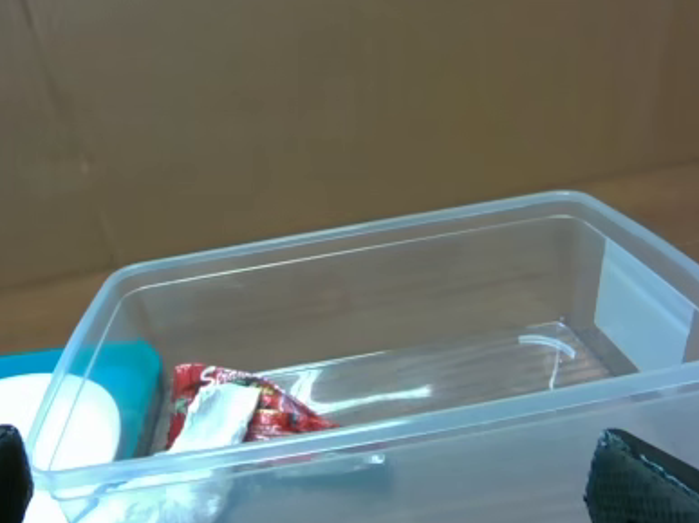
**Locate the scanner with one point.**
No scanner in view, so I can't say.

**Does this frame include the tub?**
Yes.

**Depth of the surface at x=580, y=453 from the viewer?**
~10.1 inches.

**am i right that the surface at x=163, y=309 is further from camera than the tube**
The camera can't see the tube from here.

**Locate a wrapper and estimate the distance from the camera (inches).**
x=224, y=408, 13.0 inches

